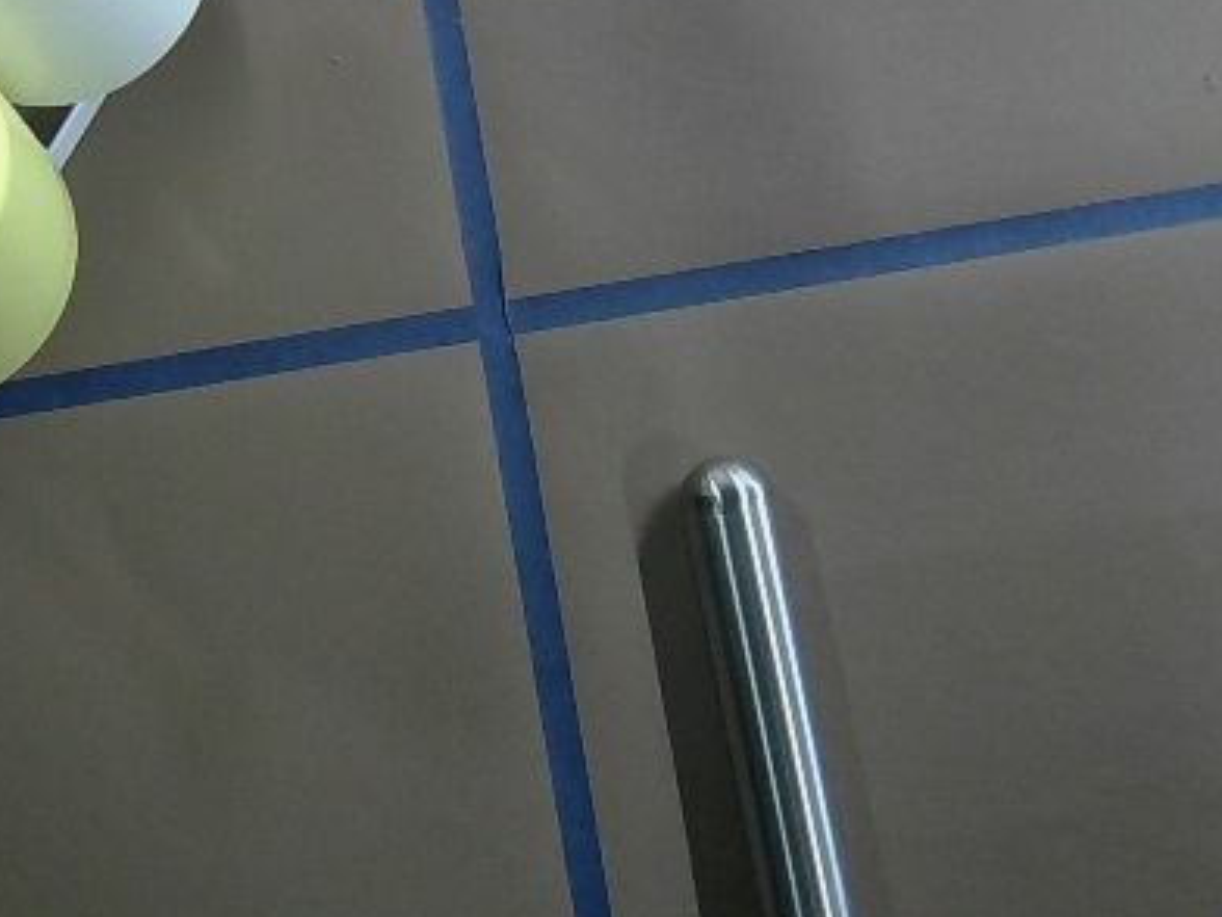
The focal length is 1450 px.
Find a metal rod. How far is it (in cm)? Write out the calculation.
Position in the image: (755, 640)
Edge pixels: (742, 768), (818, 753)
Apparent size = sqrt((818 - 742)**2 + (768 - 753)**2) = 77 px
Physical size ~ 2.0 cm
Depth = focal length * physical size / apparent size = 1450 * 2.0 / 77 = 37.7 cm
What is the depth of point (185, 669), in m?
0.39
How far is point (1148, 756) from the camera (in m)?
0.39
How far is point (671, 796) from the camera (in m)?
0.39
